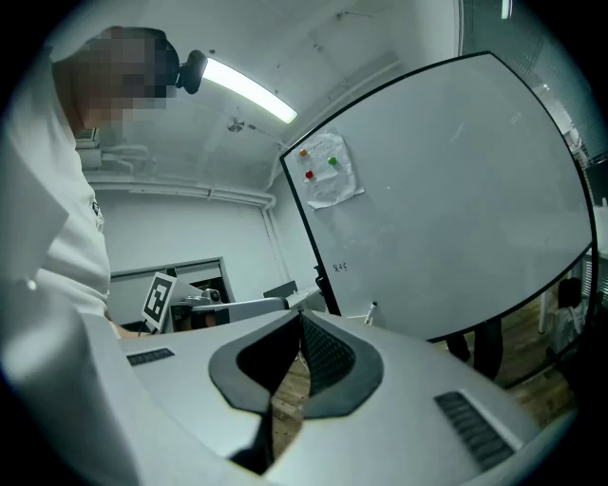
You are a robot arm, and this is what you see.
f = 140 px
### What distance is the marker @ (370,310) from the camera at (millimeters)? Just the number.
420

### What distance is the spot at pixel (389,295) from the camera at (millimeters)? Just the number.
398

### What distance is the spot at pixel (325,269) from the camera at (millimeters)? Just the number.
523

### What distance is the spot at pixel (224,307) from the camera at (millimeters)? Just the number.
128

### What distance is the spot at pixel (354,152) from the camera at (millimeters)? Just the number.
430

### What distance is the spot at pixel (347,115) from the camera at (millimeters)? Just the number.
427

